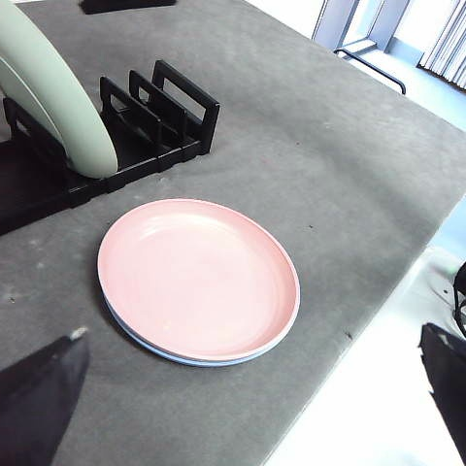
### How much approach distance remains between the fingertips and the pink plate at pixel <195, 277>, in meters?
Approximately 0.314 meters.

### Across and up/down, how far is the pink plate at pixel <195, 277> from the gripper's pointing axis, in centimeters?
Left: 6.5 centimeters and down: 13.5 centimeters.

